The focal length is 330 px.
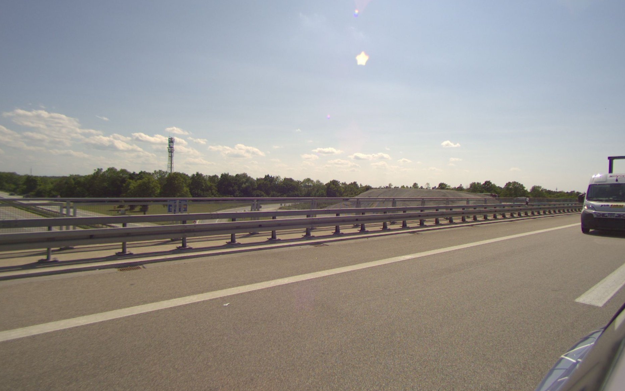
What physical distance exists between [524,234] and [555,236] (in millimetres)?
974

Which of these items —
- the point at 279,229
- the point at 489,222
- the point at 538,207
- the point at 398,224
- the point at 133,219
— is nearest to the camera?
the point at 133,219

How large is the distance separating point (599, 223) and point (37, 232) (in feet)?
58.6

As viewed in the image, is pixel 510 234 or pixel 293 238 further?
pixel 510 234

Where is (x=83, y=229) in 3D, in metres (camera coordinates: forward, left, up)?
(7.61, 5.31, -0.75)

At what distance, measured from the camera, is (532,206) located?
23.1m

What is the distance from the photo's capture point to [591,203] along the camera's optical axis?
13.9 metres

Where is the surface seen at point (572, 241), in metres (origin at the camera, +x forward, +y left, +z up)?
(10.94, -8.36, -1.42)

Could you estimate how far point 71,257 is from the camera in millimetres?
6794

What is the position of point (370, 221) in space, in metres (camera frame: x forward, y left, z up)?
(12.19, -2.09, -0.91)

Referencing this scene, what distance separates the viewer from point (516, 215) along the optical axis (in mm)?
21813

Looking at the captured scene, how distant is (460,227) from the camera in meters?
15.1

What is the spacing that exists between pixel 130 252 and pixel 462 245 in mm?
8718

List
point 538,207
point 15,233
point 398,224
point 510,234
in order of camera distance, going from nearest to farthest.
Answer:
point 15,233 < point 510,234 < point 398,224 < point 538,207

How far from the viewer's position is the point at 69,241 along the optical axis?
6.41m

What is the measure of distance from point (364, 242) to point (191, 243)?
4.99 metres

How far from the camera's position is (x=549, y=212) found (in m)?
26.7

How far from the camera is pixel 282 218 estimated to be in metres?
11.3

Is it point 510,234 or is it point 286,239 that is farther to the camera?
point 510,234

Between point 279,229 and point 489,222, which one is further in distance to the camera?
point 489,222

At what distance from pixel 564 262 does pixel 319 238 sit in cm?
609

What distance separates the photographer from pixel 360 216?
11.9 m

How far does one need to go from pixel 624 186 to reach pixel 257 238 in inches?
615
